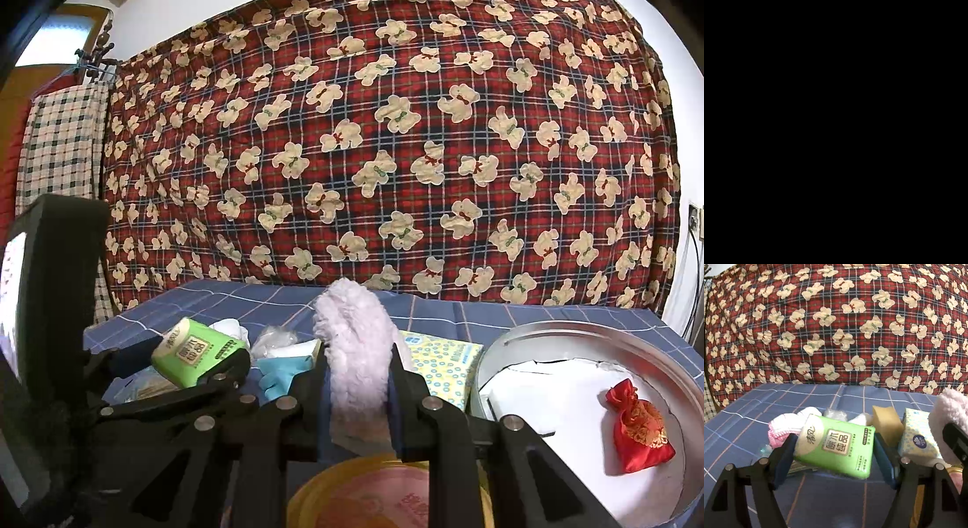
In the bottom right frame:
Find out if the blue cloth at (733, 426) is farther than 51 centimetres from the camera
No.
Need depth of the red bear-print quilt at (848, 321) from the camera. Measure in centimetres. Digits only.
36.7
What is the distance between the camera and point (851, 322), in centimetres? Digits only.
36.7
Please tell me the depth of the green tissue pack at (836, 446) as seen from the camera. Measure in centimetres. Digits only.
10.1
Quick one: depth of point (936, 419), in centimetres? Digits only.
9.1
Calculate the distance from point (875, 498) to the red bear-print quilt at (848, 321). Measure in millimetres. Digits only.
448
